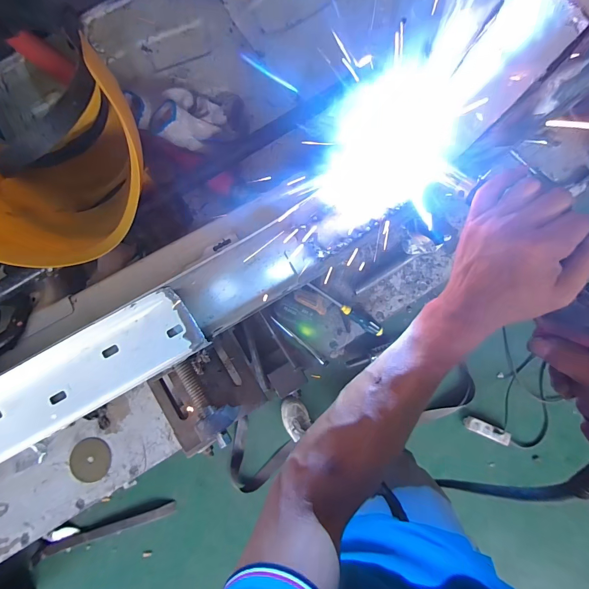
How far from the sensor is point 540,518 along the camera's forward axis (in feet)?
4.444

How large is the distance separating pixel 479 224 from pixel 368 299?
0.604 metres

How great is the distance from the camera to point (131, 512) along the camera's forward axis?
1.363 m

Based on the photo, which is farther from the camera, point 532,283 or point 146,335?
point 146,335

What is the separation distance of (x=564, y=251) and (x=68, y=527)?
1.927 metres

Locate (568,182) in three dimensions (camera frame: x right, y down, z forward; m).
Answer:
(0.805, -0.330, 0.940)

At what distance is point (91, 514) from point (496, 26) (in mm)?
1918

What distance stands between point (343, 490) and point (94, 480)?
0.835m

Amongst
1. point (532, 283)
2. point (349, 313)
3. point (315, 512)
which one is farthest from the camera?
point (349, 313)

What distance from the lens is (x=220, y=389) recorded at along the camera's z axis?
1.938 ft

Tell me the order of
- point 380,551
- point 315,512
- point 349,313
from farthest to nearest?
point 349,313 → point 380,551 → point 315,512

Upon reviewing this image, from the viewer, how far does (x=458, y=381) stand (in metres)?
1.378

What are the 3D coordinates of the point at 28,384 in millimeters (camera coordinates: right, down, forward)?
(-310, 104, 373)

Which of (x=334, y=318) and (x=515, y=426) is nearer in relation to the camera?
(x=334, y=318)

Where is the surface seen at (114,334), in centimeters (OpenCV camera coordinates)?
(-21.9, 4.8, 38.9)

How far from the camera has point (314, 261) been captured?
0.419m

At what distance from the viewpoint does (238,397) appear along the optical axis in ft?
1.946

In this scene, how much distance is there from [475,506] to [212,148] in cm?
176.7

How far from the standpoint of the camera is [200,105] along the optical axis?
0.510 metres

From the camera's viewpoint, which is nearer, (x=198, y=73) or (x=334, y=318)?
(x=198, y=73)

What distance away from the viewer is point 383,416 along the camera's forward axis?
0.285 metres

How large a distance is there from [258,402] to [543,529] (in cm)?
156.4

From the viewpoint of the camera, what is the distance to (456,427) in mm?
1370
